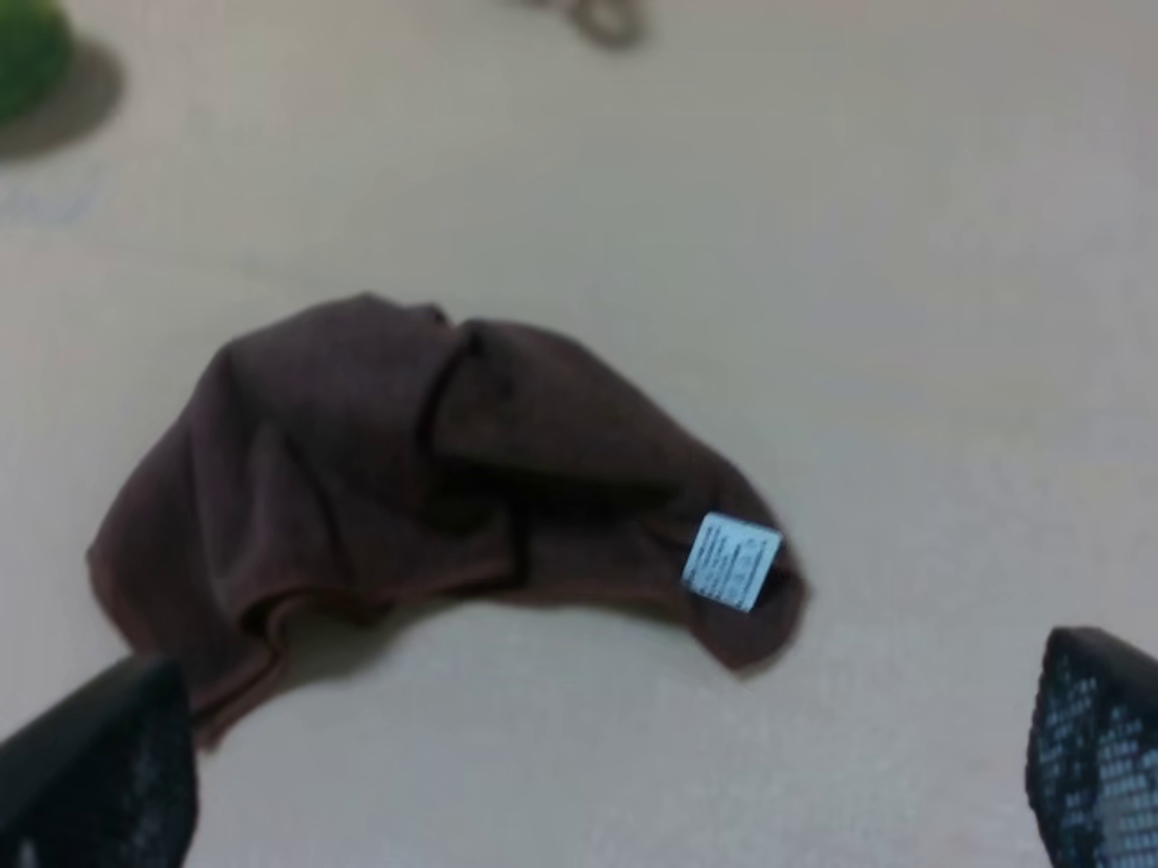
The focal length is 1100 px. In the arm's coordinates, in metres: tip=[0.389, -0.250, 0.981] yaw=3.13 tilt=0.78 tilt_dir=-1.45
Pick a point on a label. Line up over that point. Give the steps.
Label: pixel (731, 561)
Where the gripper would land: (662, 811)
Offset right in the picture ≈ 0.025 m
Offset up in the picture ≈ 0.074 m
Picture right, in the arm's axes = (cos(yaw), sin(yaw)) = (cos(3.13), sin(3.13)) = (-1.000, 0.012)
Picture up, in the arm's axes = (-sin(yaw), cos(yaw)) = (-0.012, -1.000)
Move = offset right × picture right + offset up × picture up = 0.025 × (-1.000, 0.012) + 0.074 × (-0.012, -1.000) = (-0.026, -0.074) m
Target = tip + move = (0.389, -0.250) + (-0.026, -0.074) = (0.363, -0.324) m
Length of the move = √((-0.026)² + (-0.074)²) = 0.078 m
Lined up before moving (within 0.02 m)? 0.078 ≥ 0.02, so no
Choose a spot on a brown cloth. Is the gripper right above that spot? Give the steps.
Brown cloth: pixel (433, 489)
Where the gripper would land: (662, 811)
Offset right in the picture ≈ -0.068 m
Offset up in the picture ≈ 0.096 m
Picture right, in the arm's axes = (cos(yaw), sin(yaw)) = (cos(3.13), sin(3.13)) = (-1.000, 0.012)
Picture up, in the arm's axes = (-sin(yaw), cos(yaw)) = (-0.012, -1.000)
Move = offset right × picture right + offset up × picture up = -0.068 × (-1.000, 0.012) + 0.096 × (-0.012, -1.000) = (0.067, -0.097) m
Target = tip + move = (0.389, -0.250) + (0.067, -0.097) = (0.456, -0.347) m
Length of the move = √(0.067² + (-0.097)²) = 0.118 m
Lined up (within 0.02 m)? 0.118 ≥ 0.02, so no
